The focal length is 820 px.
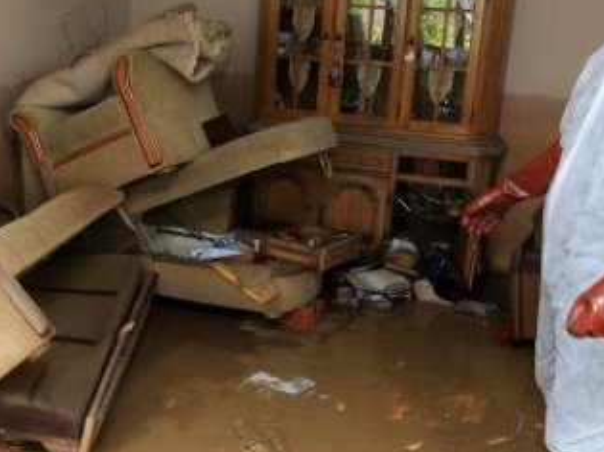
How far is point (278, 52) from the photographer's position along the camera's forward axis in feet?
14.4

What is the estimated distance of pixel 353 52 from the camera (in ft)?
14.0

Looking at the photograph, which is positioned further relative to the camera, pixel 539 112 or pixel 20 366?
pixel 539 112

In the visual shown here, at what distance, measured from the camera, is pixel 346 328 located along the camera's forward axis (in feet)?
12.4

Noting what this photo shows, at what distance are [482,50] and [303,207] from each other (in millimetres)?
1157

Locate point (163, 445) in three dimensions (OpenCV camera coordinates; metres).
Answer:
(-0.47, 0.74, 2.68)

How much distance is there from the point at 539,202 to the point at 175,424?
7.71 feet

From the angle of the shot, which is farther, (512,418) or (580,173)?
(512,418)

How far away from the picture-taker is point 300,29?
4326 mm

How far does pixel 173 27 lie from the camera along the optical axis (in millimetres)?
3626

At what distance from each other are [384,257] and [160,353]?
1428 millimetres

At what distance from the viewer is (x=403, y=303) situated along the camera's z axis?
4.17 m

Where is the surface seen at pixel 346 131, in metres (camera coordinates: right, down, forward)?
(0.21, -0.48, 4.28)

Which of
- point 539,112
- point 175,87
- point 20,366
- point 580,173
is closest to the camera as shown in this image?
point 580,173

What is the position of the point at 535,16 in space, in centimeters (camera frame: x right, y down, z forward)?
(117, -106, 441)

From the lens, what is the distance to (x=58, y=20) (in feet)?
14.2

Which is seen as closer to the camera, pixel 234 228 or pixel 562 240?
pixel 562 240

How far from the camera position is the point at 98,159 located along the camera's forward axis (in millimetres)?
3505

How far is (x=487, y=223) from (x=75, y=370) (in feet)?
4.43

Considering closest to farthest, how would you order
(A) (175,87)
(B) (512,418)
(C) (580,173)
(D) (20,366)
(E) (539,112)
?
(C) (580,173), (D) (20,366), (B) (512,418), (A) (175,87), (E) (539,112)

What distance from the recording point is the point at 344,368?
11.0ft

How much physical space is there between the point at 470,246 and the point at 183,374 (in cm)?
127

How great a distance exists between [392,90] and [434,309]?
1.11 metres
